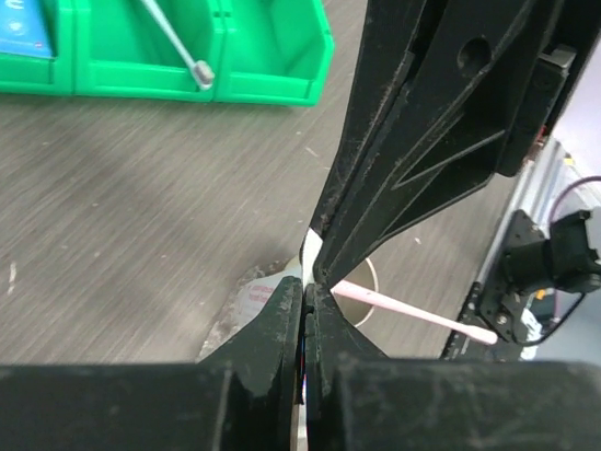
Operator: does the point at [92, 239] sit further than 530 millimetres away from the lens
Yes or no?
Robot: no
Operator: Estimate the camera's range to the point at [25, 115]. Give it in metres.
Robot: 0.387 metres
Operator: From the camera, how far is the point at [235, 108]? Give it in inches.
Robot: 19.4 inches
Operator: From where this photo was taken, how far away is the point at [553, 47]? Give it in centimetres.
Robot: 14.4 centimetres
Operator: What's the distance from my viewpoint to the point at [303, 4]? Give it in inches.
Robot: 19.7 inches
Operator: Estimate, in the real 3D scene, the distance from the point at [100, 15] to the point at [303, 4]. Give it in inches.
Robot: 8.0 inches
